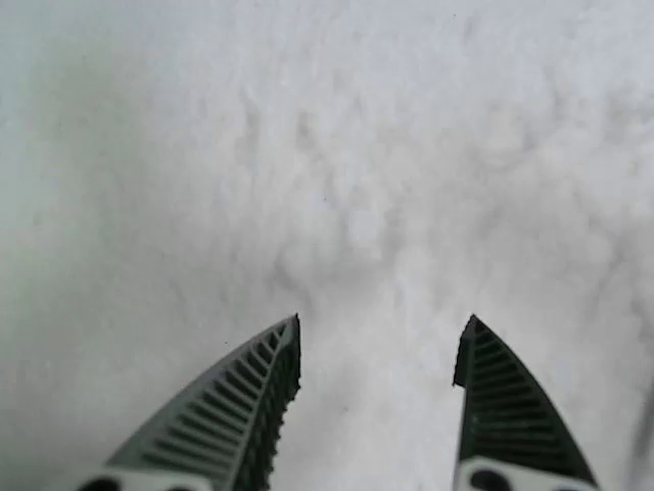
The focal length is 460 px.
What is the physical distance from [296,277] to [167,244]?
0.151 ft

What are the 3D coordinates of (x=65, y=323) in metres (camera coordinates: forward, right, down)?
(0.160, -0.086, 0.029)

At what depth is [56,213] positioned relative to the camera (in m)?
0.16

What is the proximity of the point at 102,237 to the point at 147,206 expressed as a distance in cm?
1.9

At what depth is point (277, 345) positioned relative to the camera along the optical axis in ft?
0.37

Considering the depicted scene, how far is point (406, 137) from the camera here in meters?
0.15

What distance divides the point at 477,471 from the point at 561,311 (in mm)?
88

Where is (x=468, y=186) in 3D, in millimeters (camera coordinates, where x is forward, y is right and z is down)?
(152, 49, -17)

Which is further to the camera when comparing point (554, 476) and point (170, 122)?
point (170, 122)

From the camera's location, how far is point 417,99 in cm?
15.5

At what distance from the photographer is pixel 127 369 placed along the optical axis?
0.16 meters

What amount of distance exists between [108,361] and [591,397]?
0.16m

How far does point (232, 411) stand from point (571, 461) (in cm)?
6.3

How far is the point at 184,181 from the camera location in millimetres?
160

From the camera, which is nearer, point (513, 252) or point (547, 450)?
point (547, 450)

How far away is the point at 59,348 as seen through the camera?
160 millimetres

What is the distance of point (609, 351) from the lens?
5.79 inches

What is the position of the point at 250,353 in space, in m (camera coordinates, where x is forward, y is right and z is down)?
(0.109, -0.016, 0.027)

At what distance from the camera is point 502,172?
152mm
